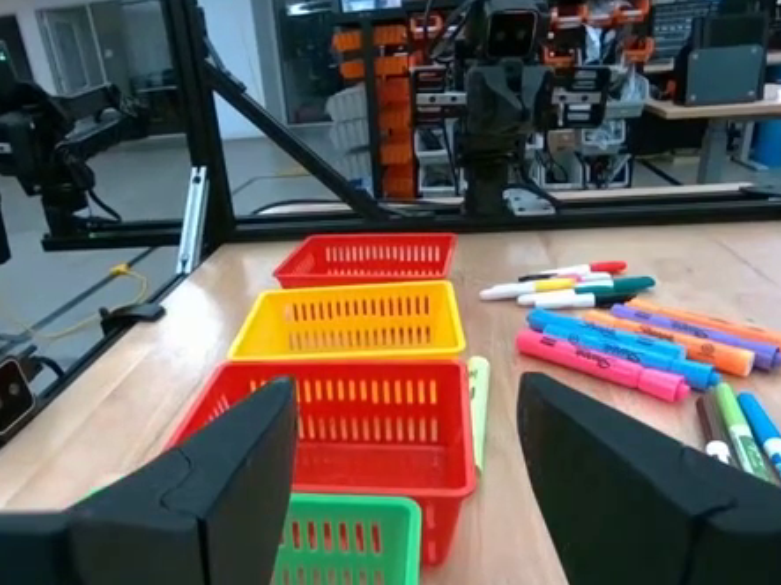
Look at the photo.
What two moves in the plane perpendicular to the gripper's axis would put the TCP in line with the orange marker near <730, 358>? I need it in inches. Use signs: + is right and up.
9.8, -4.7
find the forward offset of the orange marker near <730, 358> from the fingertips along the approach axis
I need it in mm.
253
